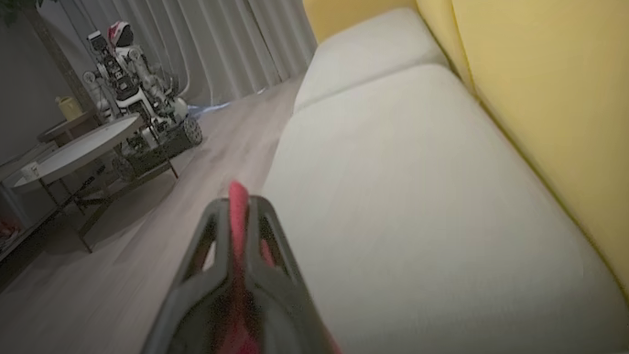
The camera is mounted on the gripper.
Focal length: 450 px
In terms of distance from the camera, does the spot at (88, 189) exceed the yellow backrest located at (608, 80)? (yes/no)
Yes

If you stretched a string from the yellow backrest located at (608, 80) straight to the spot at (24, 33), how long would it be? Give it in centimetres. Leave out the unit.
351

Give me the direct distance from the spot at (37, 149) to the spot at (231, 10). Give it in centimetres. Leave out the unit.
177

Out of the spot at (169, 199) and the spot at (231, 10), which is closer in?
spot at (169, 199)

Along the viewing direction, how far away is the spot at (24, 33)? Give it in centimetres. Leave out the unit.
291

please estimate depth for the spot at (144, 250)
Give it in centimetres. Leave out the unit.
193

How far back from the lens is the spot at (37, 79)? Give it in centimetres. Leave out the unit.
293

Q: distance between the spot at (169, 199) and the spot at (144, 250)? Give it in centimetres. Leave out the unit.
46

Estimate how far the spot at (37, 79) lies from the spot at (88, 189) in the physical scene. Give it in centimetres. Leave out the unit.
91

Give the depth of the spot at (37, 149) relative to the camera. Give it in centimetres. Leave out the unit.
262

